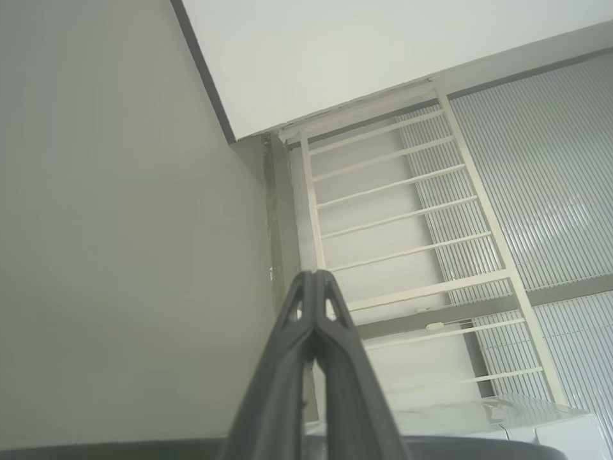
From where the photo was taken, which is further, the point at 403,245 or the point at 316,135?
the point at 316,135

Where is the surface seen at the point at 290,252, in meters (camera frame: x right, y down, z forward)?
(-0.072, 0.114, 1.530)

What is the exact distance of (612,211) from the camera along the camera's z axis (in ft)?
3.97

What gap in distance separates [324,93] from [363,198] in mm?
502

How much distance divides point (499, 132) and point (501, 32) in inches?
19.04

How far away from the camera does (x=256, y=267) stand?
4.221 feet

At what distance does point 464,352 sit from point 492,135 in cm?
103.1

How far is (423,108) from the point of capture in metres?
1.61

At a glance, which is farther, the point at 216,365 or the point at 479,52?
the point at 479,52

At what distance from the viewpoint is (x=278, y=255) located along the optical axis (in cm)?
145.5

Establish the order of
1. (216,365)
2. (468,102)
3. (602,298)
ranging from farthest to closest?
(468,102), (602,298), (216,365)

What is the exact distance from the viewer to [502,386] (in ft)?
3.65

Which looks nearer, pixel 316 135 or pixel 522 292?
pixel 522 292

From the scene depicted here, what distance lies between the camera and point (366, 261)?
1394 millimetres

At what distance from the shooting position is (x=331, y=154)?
1681 mm

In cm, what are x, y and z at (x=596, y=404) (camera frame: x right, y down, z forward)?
(105.9, 63.8, 100.5)

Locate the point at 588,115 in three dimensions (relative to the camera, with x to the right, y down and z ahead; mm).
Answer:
(1325, -541, 1369)

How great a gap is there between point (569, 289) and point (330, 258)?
997 mm

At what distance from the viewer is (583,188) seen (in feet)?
4.17

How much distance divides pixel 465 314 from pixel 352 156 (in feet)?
3.04

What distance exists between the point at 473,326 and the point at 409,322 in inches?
10.03

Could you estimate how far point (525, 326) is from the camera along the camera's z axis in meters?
1.15

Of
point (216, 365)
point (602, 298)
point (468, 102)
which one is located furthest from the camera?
point (468, 102)
